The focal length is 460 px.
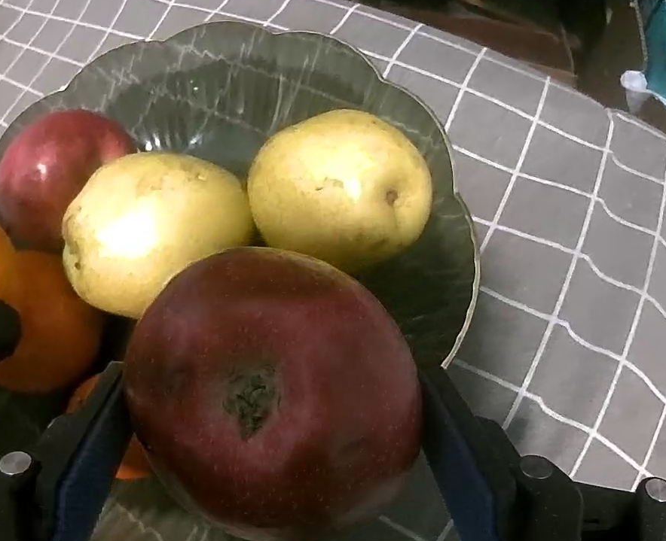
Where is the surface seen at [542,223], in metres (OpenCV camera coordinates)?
(0.095, -0.020, 0.194)

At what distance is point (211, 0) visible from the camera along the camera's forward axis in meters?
0.261

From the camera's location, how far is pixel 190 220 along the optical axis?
15.6 centimetres

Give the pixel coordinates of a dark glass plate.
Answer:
(218, 35)

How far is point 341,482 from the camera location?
0.084 m

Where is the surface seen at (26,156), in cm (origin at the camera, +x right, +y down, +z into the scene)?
(-13.0, -4.9, 16.4)

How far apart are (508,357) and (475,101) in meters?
0.128

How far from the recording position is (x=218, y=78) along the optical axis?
241 mm

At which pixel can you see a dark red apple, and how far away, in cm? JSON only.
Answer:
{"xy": [271, 392], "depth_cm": 8.3}

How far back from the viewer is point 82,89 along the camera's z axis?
0.211 m

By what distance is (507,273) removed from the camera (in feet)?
0.614

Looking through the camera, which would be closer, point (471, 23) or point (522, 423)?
point (522, 423)

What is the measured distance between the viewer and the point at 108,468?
0.085 m

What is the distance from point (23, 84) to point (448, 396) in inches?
13.68

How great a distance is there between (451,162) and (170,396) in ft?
0.407

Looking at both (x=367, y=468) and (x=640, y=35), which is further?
(x=640, y=35)

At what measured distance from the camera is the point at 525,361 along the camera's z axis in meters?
0.169

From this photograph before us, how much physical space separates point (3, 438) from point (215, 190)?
0.141 meters

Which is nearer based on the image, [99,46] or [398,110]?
[398,110]
